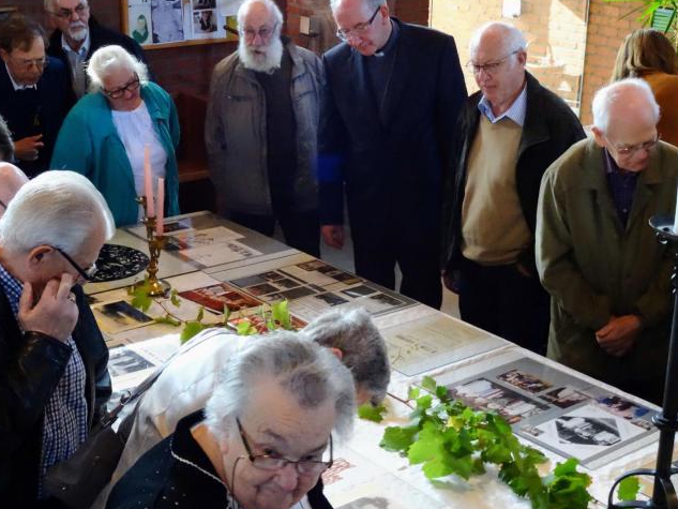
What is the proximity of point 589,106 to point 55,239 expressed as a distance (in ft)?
19.1

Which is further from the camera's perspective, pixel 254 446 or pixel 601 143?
pixel 601 143

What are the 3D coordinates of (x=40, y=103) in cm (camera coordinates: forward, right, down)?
(517, -148, -75)

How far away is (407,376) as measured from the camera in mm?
2959

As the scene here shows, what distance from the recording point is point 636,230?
325cm

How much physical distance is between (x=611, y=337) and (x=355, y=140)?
5.59 feet

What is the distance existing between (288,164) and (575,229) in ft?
5.83

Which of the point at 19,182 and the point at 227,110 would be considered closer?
the point at 19,182

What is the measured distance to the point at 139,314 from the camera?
3.39 meters

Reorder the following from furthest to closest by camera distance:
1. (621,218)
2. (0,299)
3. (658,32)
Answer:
1. (658,32)
2. (621,218)
3. (0,299)

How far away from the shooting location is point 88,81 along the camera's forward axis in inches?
213

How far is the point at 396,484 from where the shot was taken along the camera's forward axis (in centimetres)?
245

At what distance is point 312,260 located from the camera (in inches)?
155

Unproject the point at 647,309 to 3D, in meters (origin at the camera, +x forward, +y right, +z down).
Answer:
(3.25, 0.95, 0.17)

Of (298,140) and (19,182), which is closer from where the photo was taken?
(19,182)

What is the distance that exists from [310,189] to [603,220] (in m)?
1.82

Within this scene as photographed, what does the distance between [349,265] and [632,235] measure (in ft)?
10.5

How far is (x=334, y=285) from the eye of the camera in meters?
3.66

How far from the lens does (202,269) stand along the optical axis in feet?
12.5

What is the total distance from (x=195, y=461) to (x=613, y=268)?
75.2 inches

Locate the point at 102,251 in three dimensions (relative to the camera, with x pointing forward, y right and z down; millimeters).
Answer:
(3909, -885, -12)

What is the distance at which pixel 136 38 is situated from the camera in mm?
6396

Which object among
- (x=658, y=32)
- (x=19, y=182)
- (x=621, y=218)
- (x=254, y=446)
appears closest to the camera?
(x=254, y=446)
